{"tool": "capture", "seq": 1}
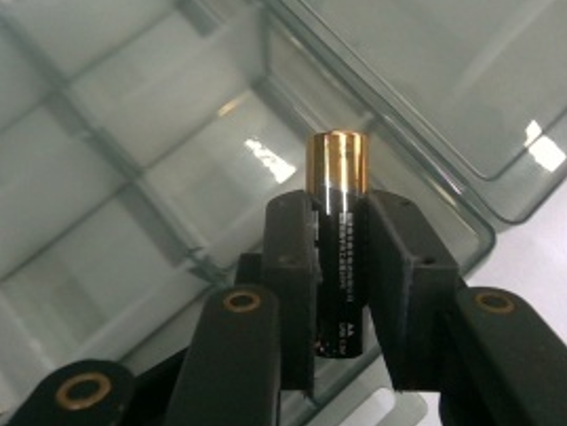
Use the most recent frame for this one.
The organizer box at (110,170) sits 150 mm from the camera.
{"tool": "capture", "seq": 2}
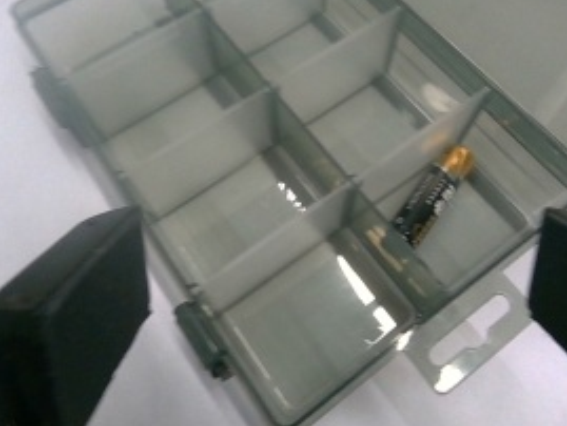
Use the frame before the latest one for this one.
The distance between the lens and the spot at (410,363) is 72 mm.
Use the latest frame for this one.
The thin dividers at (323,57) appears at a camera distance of 174 mm.
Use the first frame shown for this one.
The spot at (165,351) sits 153 mm from the camera.
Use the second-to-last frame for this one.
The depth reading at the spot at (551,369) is 54 mm.
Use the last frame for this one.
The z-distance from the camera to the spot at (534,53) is 215 mm.
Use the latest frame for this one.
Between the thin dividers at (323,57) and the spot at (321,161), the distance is 41 mm.
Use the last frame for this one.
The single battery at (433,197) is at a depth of 178 mm.
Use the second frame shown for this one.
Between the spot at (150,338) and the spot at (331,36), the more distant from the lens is the spot at (331,36).
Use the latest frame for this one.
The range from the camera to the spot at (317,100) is 196 mm.
